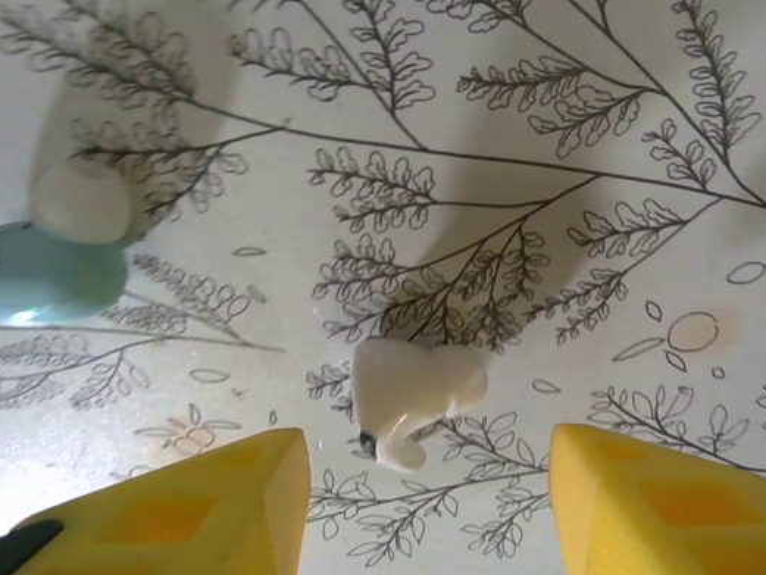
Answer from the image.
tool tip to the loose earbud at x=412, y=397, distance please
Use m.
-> 0.011 m
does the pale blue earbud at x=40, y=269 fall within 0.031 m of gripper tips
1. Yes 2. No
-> 2
